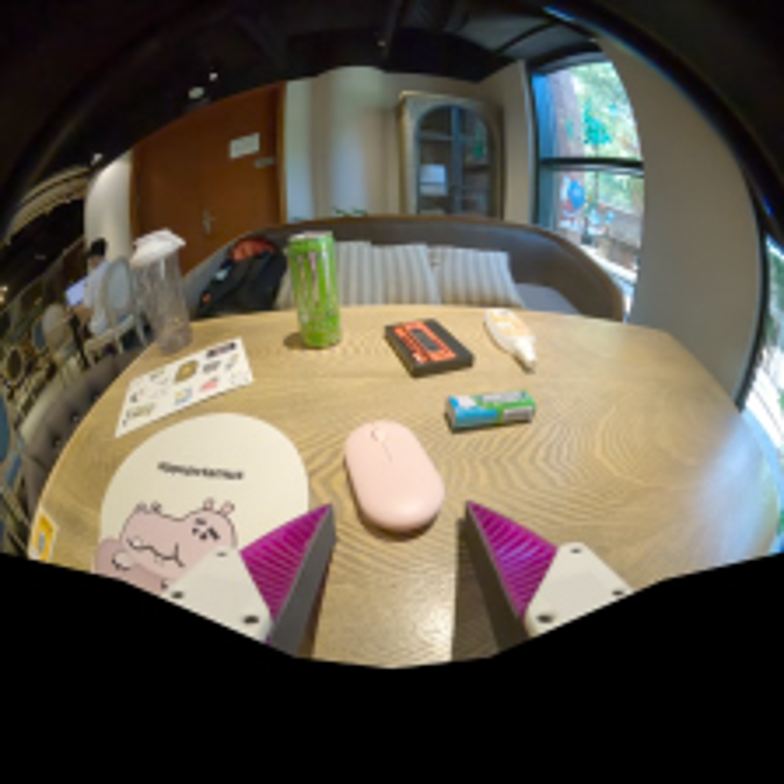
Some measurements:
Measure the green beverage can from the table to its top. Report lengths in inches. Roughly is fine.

Approx. 6 in.

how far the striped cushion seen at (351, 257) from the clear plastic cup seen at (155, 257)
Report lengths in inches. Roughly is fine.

Approx. 35 in.

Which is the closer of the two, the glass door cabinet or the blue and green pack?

The blue and green pack.

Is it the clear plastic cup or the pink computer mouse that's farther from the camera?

The clear plastic cup.

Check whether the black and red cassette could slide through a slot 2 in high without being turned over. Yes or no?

Yes.

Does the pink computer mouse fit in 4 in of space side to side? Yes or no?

Yes.

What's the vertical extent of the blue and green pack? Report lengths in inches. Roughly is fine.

Approx. 1 in.

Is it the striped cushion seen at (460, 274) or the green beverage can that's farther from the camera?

The striped cushion.

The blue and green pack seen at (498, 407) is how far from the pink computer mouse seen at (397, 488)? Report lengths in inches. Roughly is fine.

Approx. 5 in.

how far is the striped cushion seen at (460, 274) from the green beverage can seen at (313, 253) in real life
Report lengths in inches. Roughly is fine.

Approx. 35 in.

